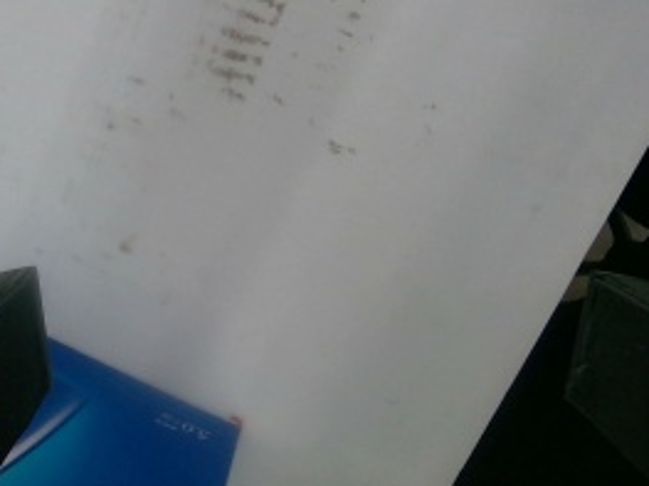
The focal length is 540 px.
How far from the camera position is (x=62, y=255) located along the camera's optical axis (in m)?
0.327

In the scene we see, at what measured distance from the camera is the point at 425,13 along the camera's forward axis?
314mm

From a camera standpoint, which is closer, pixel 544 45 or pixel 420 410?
pixel 544 45

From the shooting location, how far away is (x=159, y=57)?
1.020 feet

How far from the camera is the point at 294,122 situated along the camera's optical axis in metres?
0.321

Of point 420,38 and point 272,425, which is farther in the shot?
point 272,425

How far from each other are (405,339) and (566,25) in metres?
0.202

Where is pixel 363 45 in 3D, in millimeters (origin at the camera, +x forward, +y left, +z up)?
(316, -22, 114)

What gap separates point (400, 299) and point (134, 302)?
16.9 centimetres

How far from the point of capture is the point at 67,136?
0.316 m

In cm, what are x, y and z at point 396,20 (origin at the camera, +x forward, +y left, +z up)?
(31.4, -4.0, 12.7)

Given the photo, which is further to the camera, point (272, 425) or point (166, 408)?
point (272, 425)

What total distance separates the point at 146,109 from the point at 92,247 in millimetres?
94

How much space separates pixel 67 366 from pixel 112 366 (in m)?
0.032

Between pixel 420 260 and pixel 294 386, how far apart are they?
114 millimetres

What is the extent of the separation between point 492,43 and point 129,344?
28.6 cm

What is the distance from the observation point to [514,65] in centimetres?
32.1

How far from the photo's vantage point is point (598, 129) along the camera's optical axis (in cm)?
33.0

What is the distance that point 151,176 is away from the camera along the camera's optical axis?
0.322 meters

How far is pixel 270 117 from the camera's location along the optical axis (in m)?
0.319

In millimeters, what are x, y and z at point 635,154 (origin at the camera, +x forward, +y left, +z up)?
(334, -177, 51)
